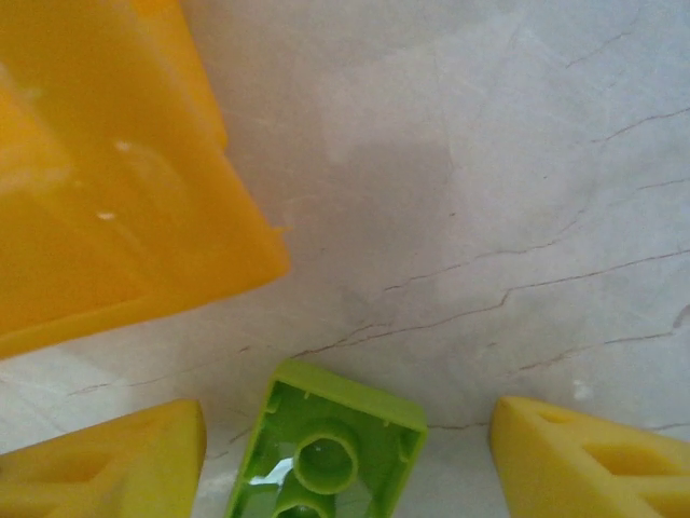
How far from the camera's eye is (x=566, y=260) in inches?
3.39

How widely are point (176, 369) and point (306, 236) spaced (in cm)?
4.4

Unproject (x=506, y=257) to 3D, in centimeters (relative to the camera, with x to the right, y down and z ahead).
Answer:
(3.4, -0.1, 8.7)

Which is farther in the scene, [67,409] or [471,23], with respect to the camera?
[67,409]

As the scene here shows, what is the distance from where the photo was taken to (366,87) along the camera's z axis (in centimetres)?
8.4

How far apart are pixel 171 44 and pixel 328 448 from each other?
0.284ft

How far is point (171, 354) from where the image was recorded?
9.7 cm

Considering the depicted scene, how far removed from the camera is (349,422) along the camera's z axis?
0.284 ft

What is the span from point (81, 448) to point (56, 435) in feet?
0.142

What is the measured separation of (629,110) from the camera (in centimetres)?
8.1

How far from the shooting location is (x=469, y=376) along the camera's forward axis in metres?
0.091

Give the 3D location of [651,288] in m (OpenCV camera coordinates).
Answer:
(0.064, 0.006, 0.085)

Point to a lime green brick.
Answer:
[329, 448]

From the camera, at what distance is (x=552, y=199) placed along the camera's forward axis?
84 mm

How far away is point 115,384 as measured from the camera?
99mm

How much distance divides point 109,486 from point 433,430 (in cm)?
6.4
